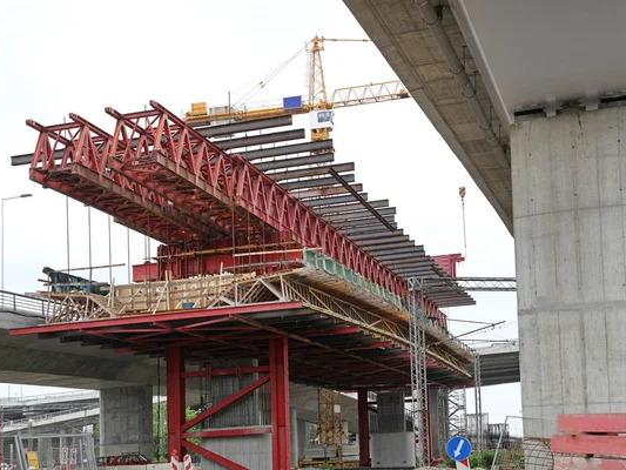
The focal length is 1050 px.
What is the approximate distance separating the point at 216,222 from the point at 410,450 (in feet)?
109

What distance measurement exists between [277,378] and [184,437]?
190 inches

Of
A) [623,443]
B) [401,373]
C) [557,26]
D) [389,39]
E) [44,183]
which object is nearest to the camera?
[623,443]

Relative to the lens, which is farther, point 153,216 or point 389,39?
point 153,216

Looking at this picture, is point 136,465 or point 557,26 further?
point 136,465

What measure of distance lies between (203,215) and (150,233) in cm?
350

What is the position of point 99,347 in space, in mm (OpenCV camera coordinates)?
(-9691, 5085, 47556)

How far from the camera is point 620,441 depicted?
41.0 feet

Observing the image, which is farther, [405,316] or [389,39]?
[405,316]

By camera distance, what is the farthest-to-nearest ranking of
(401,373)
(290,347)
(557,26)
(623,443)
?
1. (401,373)
2. (290,347)
3. (557,26)
4. (623,443)

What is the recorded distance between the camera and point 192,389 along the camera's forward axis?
68358 millimetres

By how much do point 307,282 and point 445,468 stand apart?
8.48m

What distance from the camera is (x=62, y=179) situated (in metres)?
36.3

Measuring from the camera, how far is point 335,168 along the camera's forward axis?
4220 centimetres

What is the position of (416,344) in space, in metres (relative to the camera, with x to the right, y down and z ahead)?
(4.03, 4.29, 41.08)

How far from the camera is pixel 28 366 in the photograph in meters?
45.2

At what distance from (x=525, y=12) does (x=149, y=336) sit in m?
26.6

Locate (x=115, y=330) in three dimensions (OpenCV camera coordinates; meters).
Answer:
(-7.37, 3.57, 39.17)

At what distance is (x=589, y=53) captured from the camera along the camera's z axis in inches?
802

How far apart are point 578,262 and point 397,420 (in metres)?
52.8

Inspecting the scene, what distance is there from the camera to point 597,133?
22.0 m

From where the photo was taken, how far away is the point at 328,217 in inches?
2002

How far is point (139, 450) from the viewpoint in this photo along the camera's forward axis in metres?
54.1
